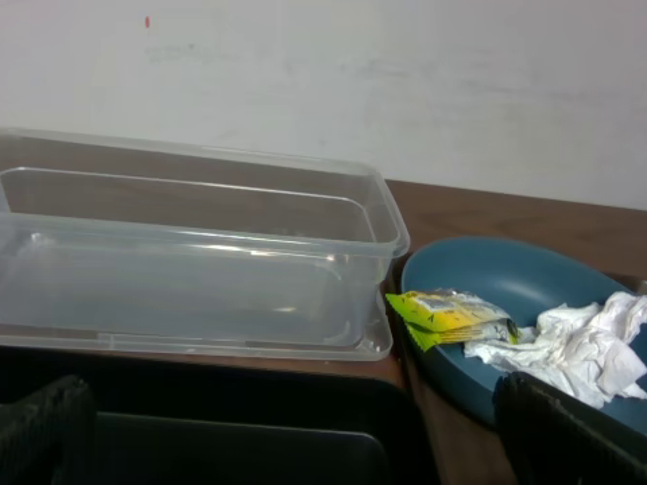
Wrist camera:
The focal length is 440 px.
Own-frame vertical gripper shift toward the black tray seen at <202, 423> ... down
the white tissue seen at <574, 352> left or right of hand ... right
the black tray seen at <202, 423> offset from fingertips along pointing direction (m) ... 0.12
the white tissue seen at <574, 352> depth (m) ... 0.31
hand lateral shift for the black tray seen at <202, 423> (m; positive means right) ... -0.05
